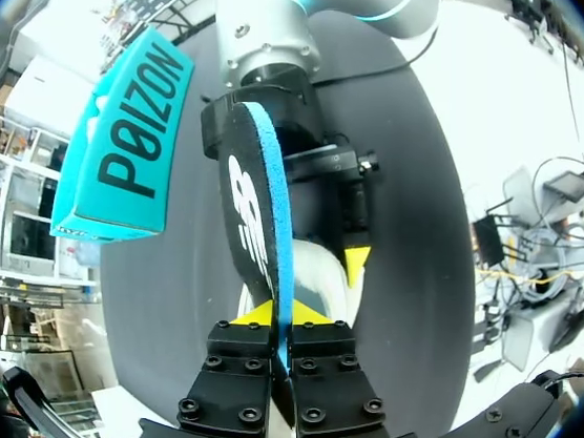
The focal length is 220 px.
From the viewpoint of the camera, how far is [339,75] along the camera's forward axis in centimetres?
25.3

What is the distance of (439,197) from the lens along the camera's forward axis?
19.0cm

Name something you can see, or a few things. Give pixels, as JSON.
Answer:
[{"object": "insole", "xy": [254, 206]}]

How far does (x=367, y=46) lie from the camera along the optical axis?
247mm

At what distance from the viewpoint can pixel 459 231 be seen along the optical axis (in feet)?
0.58

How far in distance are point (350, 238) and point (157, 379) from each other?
0.42m

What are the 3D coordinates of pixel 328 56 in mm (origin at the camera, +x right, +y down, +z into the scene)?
(57, -245, 266)

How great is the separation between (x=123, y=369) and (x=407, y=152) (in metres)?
0.68

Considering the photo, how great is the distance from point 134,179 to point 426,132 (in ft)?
1.27

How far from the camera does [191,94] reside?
361 mm

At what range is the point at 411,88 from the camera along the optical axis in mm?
216

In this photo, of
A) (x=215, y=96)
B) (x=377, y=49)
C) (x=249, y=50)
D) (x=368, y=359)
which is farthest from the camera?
(x=215, y=96)

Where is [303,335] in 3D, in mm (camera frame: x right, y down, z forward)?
(5, 45, 77)

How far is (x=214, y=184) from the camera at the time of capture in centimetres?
28.7

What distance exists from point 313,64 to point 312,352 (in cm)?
21.1

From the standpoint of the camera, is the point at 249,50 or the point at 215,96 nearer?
the point at 249,50

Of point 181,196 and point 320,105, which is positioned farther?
point 181,196

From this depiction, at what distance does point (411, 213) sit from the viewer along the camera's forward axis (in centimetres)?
19.8
